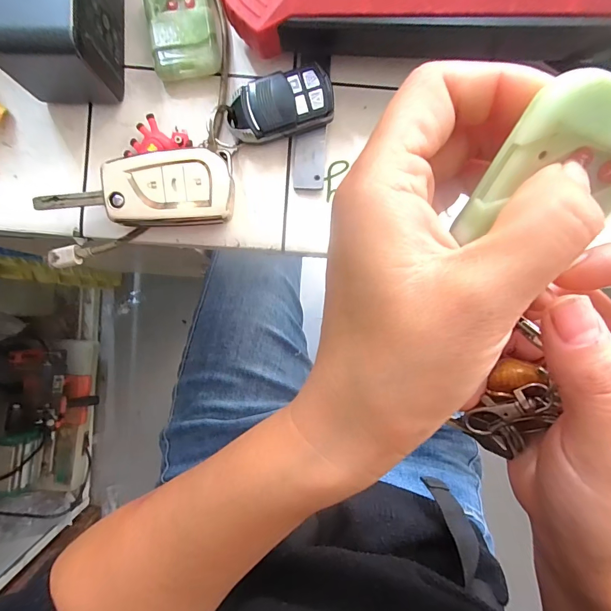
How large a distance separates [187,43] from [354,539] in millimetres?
334

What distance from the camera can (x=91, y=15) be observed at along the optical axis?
0.183 meters

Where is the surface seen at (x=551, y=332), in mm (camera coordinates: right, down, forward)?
(77, 8, 118)

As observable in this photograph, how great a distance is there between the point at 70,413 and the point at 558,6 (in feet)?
3.273

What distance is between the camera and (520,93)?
10.1 cm

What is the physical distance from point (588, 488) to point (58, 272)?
782mm

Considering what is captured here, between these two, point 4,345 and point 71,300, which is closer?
point 4,345

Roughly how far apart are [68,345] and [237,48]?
0.825 meters

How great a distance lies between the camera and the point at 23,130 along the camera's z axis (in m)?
0.222

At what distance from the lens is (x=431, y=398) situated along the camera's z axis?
0.316ft

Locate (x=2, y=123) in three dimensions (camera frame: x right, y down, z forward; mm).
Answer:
(-177, -106, 220)

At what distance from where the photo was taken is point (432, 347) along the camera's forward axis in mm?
93

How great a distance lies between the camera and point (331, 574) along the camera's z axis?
22.8 cm

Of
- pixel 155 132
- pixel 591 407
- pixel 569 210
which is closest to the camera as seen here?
pixel 569 210

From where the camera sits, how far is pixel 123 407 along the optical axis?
3.085ft

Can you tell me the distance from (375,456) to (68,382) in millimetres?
918

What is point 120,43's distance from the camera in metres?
0.215

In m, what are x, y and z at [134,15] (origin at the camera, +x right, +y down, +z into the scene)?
(-0.104, -0.176, 0.230)

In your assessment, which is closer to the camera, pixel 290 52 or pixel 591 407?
pixel 591 407

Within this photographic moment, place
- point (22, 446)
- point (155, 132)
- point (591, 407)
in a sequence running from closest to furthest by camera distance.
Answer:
point (591, 407) → point (155, 132) → point (22, 446)

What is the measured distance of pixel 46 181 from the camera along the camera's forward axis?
0.221m

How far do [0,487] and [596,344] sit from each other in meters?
0.975

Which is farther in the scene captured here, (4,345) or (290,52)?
(4,345)
